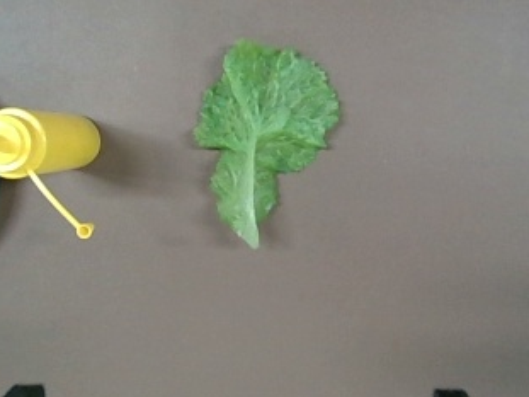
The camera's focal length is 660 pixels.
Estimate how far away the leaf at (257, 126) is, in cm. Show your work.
Physical size ≈ 14.0 cm
Opposite edges: (213, 192), (304, 58)
Size in the image = sqrt((304 - 213)^2 + (192 - 58)^2) = 162 px
Depth = focal length * physical size / size in the image = 660 * 14.0 / 162 = 57.0 cm
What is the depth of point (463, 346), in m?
0.60
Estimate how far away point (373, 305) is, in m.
0.59
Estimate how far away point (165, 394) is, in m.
0.60
